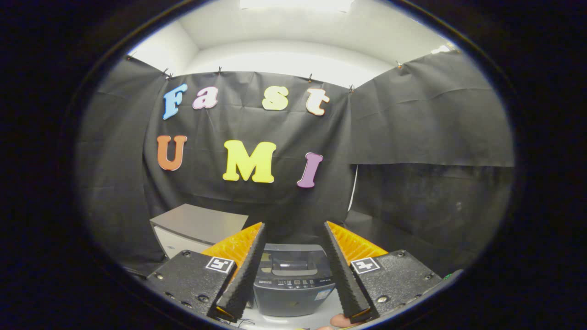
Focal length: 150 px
Comparing the surface at (312, 235) and the surface at (309, 76), the smaller distance from the camera belongs to the surface at (309, 76).
The camera depth at the surface at (240, 68) is 345 mm.
The distance from the camera to the surface at (215, 168) is 369 mm.
distance from the surface at (240, 68) to the surface at (215, 168) is roughly 379 mm
Seen from the camera, the surface at (187, 136) lies at a depth of 335 mm.
